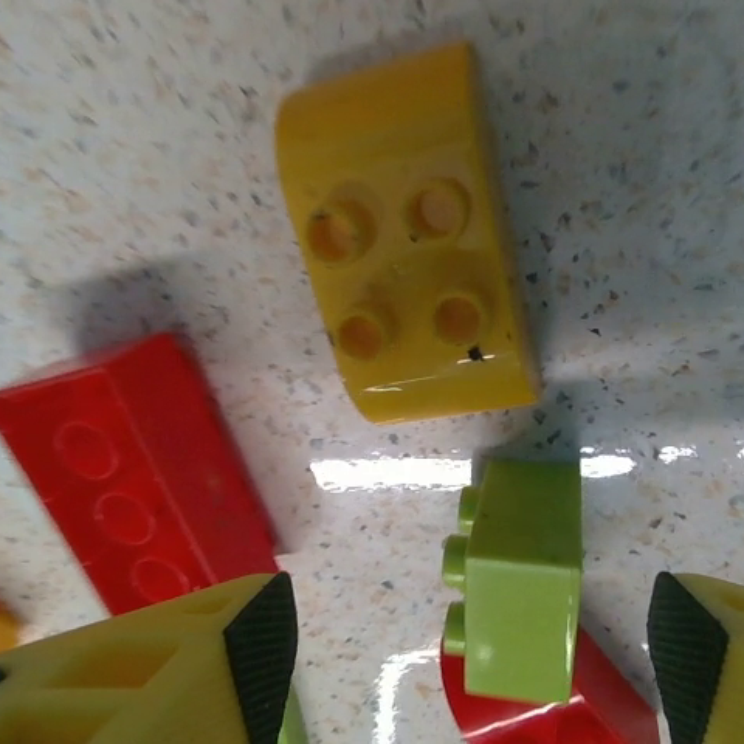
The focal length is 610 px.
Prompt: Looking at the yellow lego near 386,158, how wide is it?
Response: 0.032 m.

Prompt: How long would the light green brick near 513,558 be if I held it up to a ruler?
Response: 0.043 m.

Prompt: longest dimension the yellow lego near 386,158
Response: 0.057 m.

